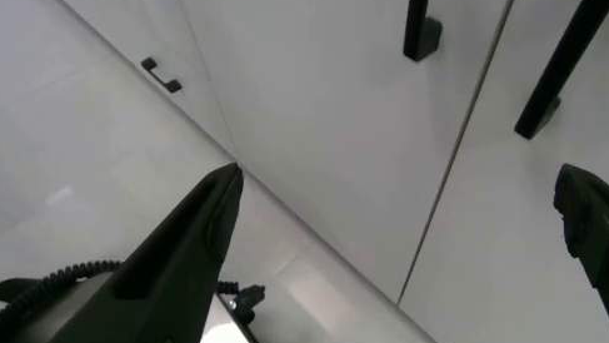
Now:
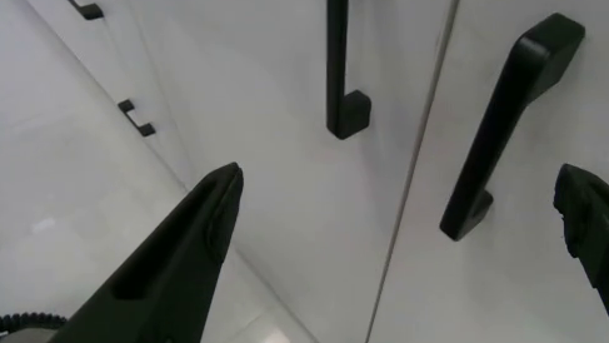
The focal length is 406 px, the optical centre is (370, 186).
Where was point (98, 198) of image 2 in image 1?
[128, 158]
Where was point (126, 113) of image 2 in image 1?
[150, 70]
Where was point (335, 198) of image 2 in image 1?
[394, 125]
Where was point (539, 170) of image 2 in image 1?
[608, 69]
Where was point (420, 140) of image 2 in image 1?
[492, 57]
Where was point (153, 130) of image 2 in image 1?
[179, 86]
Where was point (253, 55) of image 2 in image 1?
out of view
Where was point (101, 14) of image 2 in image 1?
out of view
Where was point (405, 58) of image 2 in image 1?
out of view
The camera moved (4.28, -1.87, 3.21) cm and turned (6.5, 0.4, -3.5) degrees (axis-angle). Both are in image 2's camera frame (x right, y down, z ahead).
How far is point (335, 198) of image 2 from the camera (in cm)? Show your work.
In image 1: (394, 125)
Lens distortion: small
Corrected for the turn = (394, 125) rotated by (-6.5, -0.4, 3.5) degrees = (393, 173)
Parallax in x = 393 - 335 = 58 px
Pixels from centre = 393 - 370 = 23 px
Depth = (focal length * move right - pixels from centre * move ahead) / parallax = (406 * 4.28 - 23 * 3.21) / 58 = (1737.68 - 73.83) / 58 = 1663.85 / 58 = 28.7 cm
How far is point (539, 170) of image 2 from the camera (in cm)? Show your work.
In image 1: (608, 69)
Lens distortion: small
Corrected for the turn = (608, 69) rotated by (-6.5, -0.4, 3.5) degrees = (604, 132)
Parallax in x = 604 - 539 = 65 px
Pixels from centre = 604 - 370 = 234 px
Depth = (focal length * move right - pixels from centre * move ahead) / parallax = (406 * 4.28 - 234 * 3.21) / 65 = (1737.68 - 751.14) / 65 = 986.54 / 65 = 15.2 cm
